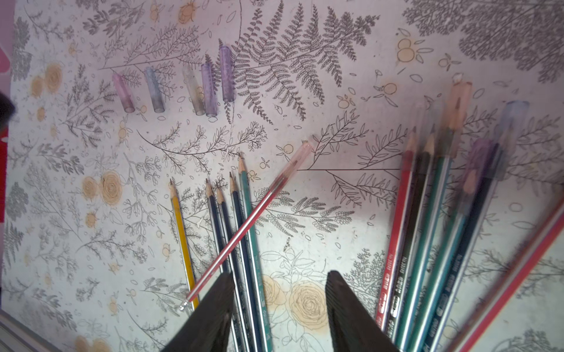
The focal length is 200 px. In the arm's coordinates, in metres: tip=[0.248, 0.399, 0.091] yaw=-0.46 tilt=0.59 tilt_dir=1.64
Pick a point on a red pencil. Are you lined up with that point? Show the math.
Red pencil: at (396, 236)
Where the gripper would land: (308, 240)
Error right in the image: about 0.065 m
Error up in the image: about 0.010 m
Image right, in the arm's axes = (cos(yaw), sin(yaw)) = (cos(-0.46), sin(-0.46)) = (0.896, -0.444)
Image up, in the arm's axes = (-sin(yaw), cos(yaw)) = (0.444, 0.896)
Move = error right * image right + error up * image up = 0.065 * (0.896, -0.444) + 0.010 * (0.444, 0.896) = (0.063, -0.020) m
Goal = tip + move = (0.248, 0.399) + (0.063, -0.020) = (0.311, 0.379) m
Distance to move = sqrt(0.063^2 + (-0.020)^2) = 0.066 m
Lined up (within 0.02 m)? 0.066 >= 0.02, so no
